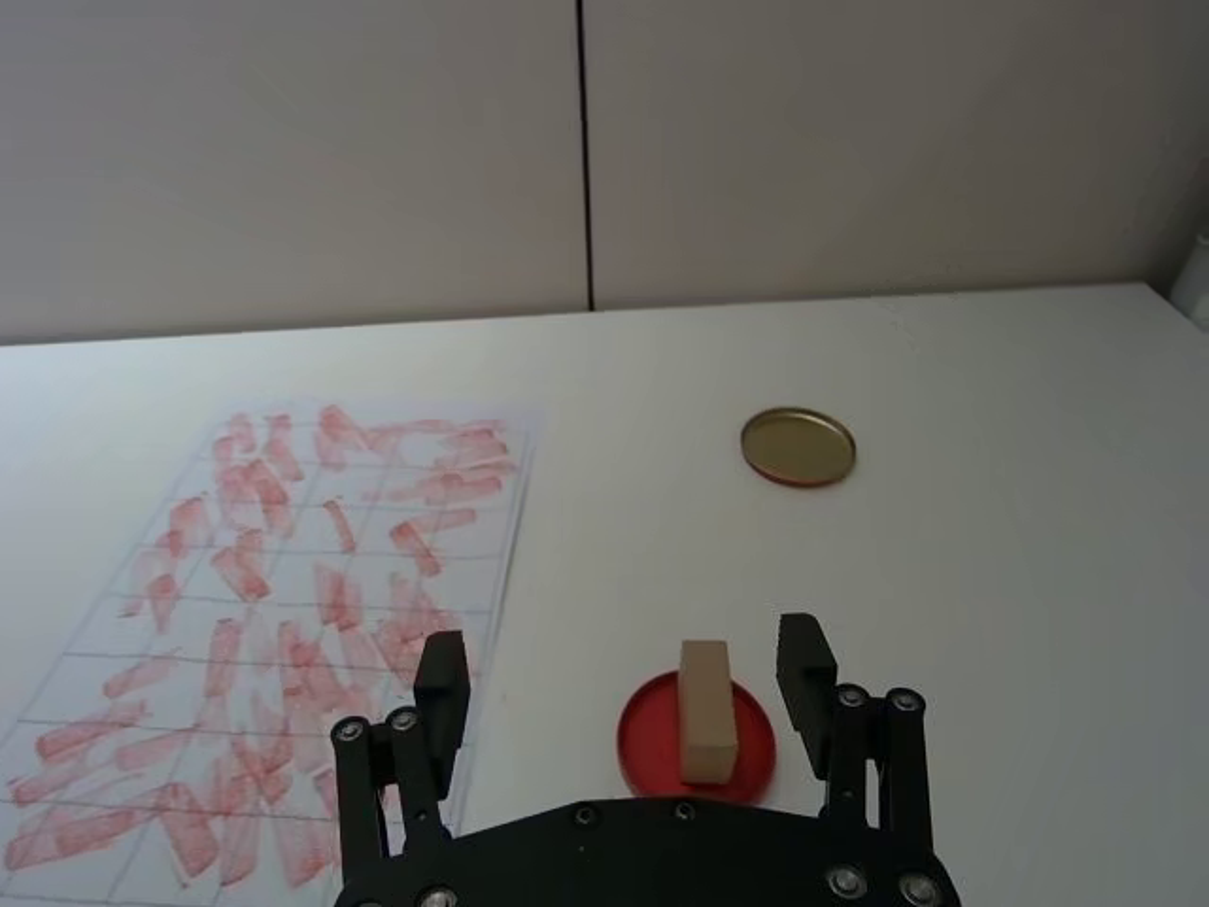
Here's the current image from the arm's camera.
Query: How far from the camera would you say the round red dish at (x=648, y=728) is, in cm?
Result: 31.2 cm from the camera.
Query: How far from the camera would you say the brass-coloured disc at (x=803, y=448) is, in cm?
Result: 43.4 cm from the camera.
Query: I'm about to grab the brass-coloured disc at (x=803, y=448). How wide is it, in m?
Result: 0.065 m or so.
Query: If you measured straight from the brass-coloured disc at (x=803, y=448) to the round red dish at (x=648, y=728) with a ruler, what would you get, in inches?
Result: About 7.7 in, straight-line.
